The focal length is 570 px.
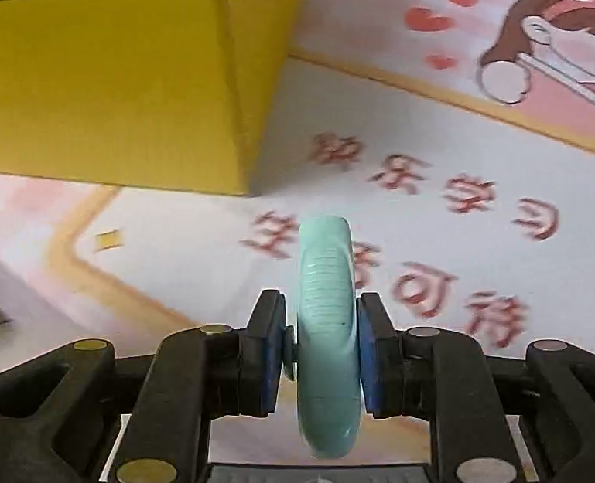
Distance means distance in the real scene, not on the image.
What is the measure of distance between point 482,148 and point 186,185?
16.2 cm

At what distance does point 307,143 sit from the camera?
31.5cm

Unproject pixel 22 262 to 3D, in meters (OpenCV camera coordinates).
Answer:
(-0.140, 0.014, 0.272)

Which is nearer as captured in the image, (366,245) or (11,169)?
(366,245)

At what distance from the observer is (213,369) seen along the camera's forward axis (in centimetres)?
9.3

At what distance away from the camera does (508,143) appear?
30.9cm

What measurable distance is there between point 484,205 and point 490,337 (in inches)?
2.97

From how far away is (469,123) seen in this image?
0.320 m

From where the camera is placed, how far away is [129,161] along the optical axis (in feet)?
0.922

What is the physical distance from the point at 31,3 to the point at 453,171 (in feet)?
0.733

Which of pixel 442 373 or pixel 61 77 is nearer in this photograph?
pixel 442 373

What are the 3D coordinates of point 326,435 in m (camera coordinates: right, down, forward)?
(0.006, 0.043, 0.123)

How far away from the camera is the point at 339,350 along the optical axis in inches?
4.88

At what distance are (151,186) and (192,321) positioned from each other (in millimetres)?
83

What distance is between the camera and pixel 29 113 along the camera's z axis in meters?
0.263

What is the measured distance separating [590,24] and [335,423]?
401mm

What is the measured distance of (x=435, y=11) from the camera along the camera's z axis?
394mm

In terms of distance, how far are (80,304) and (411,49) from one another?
261mm

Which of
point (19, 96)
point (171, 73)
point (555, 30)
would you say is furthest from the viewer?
point (555, 30)

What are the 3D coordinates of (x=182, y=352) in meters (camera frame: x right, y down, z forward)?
(-0.018, 0.018, 0.090)

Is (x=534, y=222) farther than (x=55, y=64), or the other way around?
(x=534, y=222)

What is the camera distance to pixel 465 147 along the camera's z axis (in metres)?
0.308

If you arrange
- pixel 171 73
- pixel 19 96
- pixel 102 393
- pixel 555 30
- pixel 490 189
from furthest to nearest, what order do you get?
1. pixel 555 30
2. pixel 490 189
3. pixel 19 96
4. pixel 171 73
5. pixel 102 393
